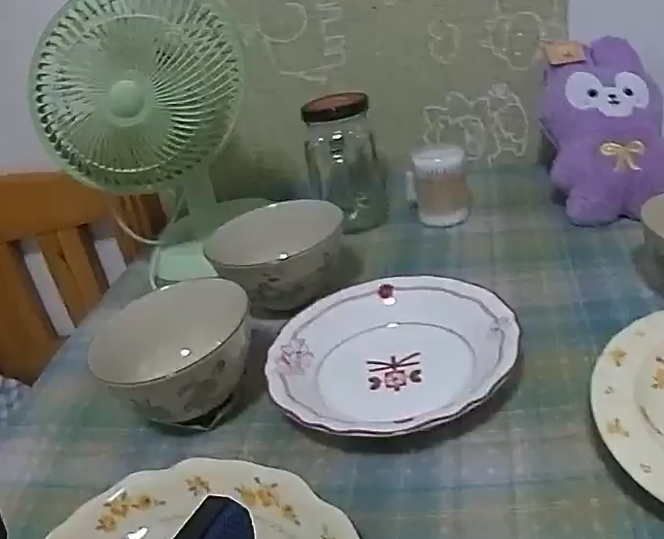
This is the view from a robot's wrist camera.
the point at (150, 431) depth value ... 42.3 centimetres
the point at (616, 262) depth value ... 48.6 centimetres
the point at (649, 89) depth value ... 55.0 centimetres
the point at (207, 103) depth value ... 52.3 centimetres
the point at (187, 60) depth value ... 49.2 centimetres
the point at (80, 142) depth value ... 52.3 centimetres
